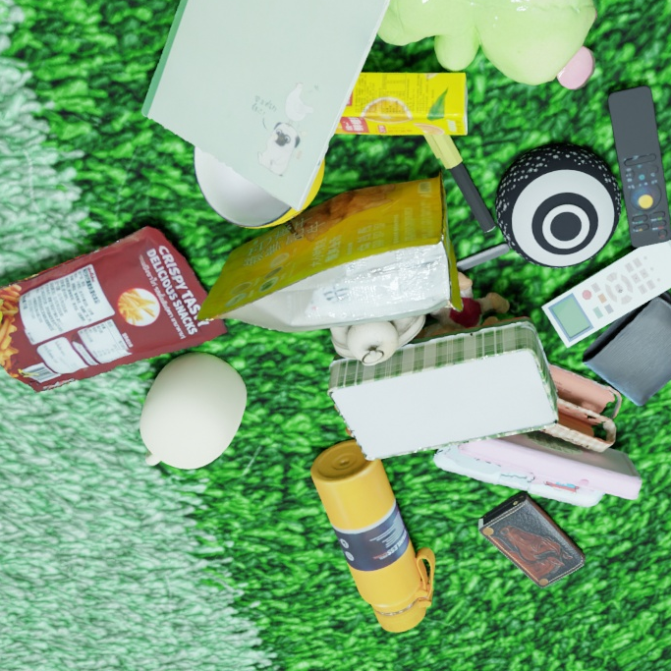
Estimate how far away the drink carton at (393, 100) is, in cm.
78.9
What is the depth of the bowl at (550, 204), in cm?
84.7
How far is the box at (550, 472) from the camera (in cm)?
97.0
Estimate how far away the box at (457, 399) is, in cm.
86.4
